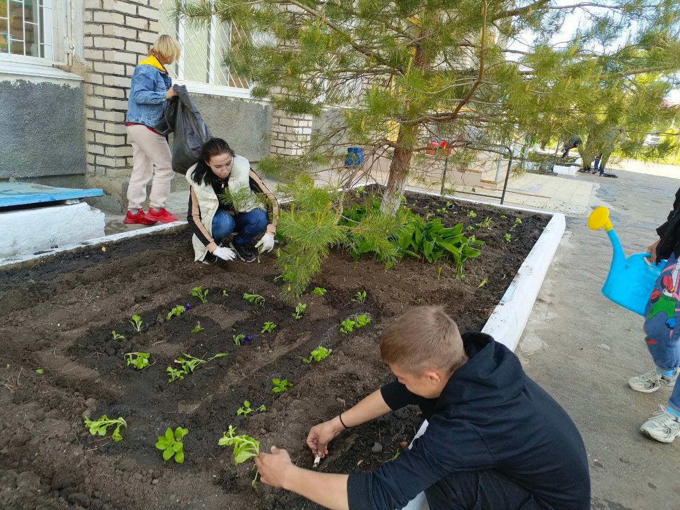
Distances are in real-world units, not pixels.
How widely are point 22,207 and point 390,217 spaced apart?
2.50m

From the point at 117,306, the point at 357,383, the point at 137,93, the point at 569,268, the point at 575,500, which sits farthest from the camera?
the point at 569,268

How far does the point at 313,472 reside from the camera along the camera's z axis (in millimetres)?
1328

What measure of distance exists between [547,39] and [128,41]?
369cm

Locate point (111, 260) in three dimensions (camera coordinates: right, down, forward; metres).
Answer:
(-1.55, 0.04, 3.29)

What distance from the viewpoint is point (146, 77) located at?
4094mm

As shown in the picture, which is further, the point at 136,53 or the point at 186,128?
the point at 136,53

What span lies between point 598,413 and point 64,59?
5243mm

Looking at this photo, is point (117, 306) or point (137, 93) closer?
point (117, 306)

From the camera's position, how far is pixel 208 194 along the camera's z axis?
329 cm

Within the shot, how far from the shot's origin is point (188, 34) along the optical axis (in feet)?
19.4

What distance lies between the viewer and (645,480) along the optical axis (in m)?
2.08

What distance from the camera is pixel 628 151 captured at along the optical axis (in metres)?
3.12

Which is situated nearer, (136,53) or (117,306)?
(117,306)

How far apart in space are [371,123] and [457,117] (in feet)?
3.16

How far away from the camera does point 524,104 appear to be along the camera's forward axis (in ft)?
7.60

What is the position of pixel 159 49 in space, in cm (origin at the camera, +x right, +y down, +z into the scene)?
(-156, -177, 416)

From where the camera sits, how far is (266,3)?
112 inches

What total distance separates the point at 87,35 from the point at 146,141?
1254mm

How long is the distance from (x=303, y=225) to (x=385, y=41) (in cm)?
139

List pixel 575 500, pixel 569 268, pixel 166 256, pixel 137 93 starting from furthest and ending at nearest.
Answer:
pixel 569 268 → pixel 137 93 → pixel 166 256 → pixel 575 500

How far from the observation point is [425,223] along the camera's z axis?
4098 mm

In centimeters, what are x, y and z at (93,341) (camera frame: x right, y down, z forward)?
(-120, 43, 237)
